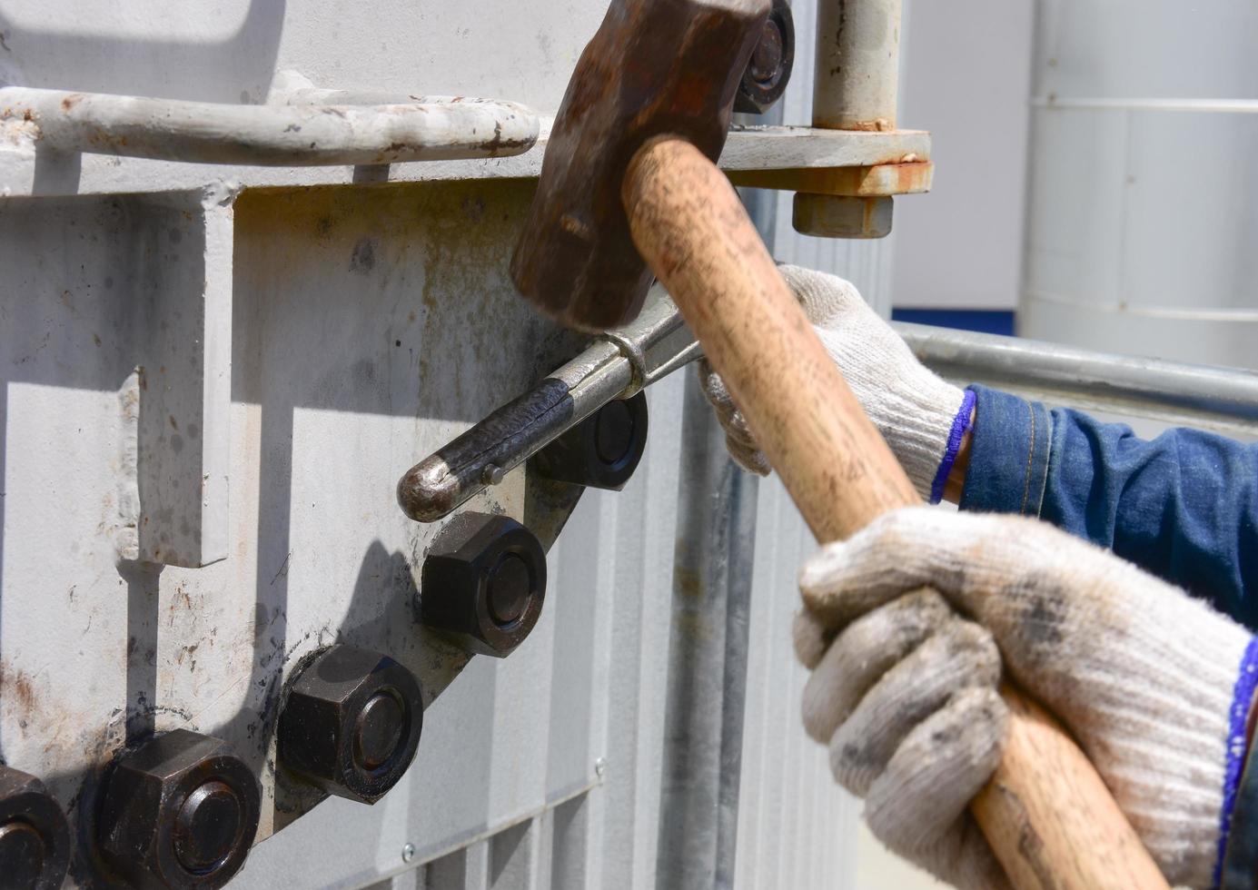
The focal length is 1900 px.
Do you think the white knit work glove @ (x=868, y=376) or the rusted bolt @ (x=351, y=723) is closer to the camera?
the rusted bolt
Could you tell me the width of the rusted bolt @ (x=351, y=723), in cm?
approx. 7.1 cm
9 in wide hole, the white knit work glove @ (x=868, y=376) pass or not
yes
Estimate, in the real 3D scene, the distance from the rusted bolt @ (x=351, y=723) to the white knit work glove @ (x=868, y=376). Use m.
approx. 0.401 m
